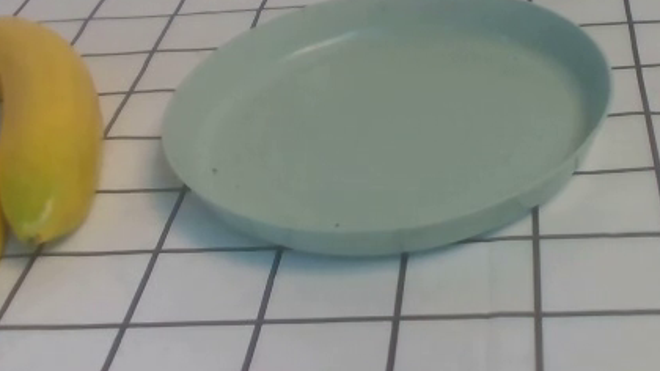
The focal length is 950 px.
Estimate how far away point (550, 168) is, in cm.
38.0
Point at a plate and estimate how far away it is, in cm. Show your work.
Location: (390, 121)
Edge pixels: (166, 150), (610, 95)
Size in pixels = √((610 − 166)² + (150 − 95)²) = 447 px
Real size ≈ 18.4 cm
Distance = focal length × real size ÷ size in pixels = 950 × 18.4 ÷ 447 = 39.1 cm
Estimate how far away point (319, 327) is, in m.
0.33
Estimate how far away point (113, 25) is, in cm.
52.3
